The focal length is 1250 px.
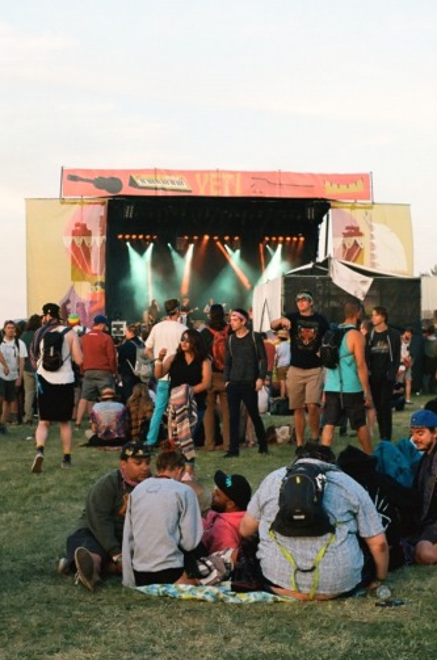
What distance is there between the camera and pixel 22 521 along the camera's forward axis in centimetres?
986

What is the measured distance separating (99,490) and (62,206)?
2608cm

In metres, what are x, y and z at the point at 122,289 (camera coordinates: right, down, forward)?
(-2.62, -1.11, 34.21)

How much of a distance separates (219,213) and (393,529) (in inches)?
1094

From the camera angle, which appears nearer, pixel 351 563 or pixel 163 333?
pixel 351 563

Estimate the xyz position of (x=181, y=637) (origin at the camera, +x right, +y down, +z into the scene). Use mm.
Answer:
(-177, 1477, 6044)

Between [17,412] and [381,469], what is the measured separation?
513 inches

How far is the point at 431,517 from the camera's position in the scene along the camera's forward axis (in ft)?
26.4

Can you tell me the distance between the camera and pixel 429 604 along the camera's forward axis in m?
6.66

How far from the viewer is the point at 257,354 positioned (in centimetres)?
1454

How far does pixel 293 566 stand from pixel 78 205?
27.1 meters

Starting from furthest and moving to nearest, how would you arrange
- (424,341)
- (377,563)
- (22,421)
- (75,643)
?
1. (424,341)
2. (22,421)
3. (377,563)
4. (75,643)

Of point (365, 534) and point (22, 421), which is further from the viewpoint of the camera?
point (22, 421)

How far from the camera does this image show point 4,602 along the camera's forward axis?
6.86 meters

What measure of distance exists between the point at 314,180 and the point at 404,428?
57.1 ft

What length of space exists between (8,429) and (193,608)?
12.9 meters

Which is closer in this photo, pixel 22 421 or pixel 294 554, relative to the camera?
pixel 294 554

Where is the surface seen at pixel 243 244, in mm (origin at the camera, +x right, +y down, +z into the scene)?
(716, -2450, 35830)

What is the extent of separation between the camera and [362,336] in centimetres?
1298

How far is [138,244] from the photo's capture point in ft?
115

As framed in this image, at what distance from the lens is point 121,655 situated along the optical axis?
5674 millimetres

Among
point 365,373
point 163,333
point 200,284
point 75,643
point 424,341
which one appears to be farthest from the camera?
point 200,284

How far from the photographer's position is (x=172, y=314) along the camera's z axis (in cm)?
1553
